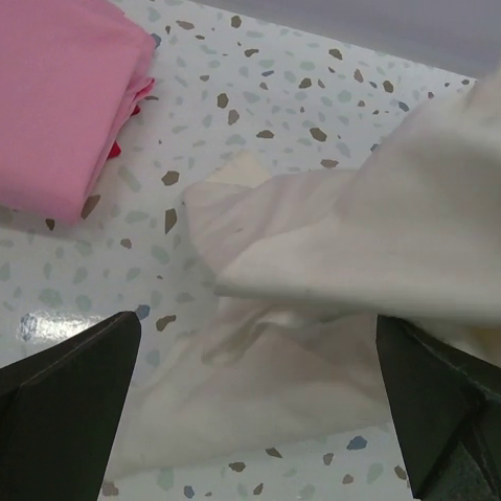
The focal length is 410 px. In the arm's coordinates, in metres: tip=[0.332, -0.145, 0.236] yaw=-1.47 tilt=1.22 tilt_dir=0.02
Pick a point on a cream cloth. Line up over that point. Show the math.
Cream cloth: at (468, 229)
Going straight down, the gripper lands at: (209, 372)
Offset right in the picture ≈ 0.064 m
Offset up in the picture ≈ 0.026 m
Picture right, in the arm's axes = (cos(yaw), sin(yaw)) = (cos(-1.47), sin(-1.47)) = (0.101, -0.995)
Picture up, in the arm's axes = (-sin(yaw), cos(yaw)) = (0.995, 0.101)
Move = offset right · picture right + offset up · picture up = 0.064 · (0.101, -0.995) + 0.026 · (0.995, 0.101) = (0.032, -0.061) m
Goal = tip + move = (0.332, -0.145) + (0.032, -0.061) = (0.364, -0.206) m
Distance to move = √(0.032² + (-0.061)²) = 0.069 m
Lined up before the move (within 0.02 m)? 0.069 ≥ 0.02, so no
